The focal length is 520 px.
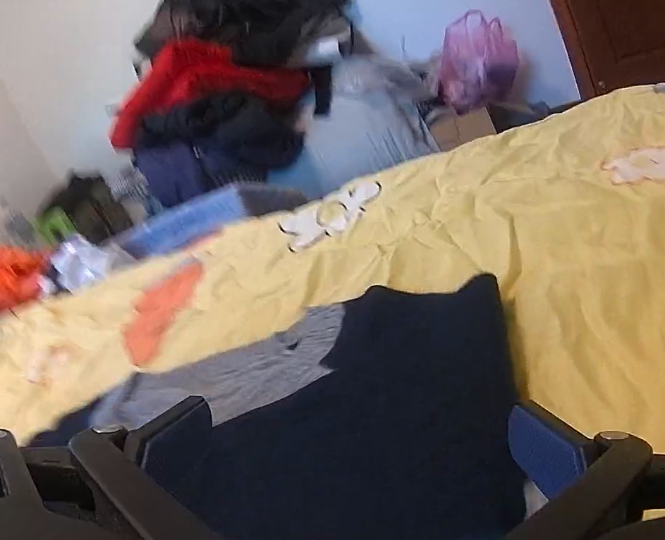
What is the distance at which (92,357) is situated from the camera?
473 mm

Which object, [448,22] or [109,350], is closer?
[109,350]

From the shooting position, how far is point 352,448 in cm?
21.4

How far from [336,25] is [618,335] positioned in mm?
1883

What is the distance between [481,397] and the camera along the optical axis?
20.6 cm

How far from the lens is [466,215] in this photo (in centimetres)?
37.3

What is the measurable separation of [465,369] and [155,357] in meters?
0.282

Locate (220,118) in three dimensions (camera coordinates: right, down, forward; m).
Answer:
(-0.337, -0.449, 1.499)

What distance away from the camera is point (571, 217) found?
12.13 inches

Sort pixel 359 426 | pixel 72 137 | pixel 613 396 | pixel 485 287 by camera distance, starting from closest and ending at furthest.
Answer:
pixel 613 396, pixel 359 426, pixel 485 287, pixel 72 137

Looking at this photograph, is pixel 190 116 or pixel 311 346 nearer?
pixel 311 346

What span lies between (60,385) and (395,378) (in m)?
0.361

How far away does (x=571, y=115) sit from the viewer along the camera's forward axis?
449 mm

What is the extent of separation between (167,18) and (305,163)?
2.393ft

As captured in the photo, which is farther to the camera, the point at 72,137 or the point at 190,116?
the point at 72,137

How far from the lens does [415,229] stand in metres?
0.393

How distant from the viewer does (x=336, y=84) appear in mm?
1670

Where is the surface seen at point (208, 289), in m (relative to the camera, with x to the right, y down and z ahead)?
(-0.116, 0.018, 0.481)

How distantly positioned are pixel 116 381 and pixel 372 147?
52.01 inches

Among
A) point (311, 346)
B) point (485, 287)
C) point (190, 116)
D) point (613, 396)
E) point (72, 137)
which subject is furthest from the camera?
point (72, 137)

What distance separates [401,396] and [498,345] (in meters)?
0.050

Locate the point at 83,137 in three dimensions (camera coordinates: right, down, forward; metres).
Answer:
(-1.308, -0.695, 2.474)

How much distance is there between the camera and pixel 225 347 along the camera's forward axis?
1.240 feet
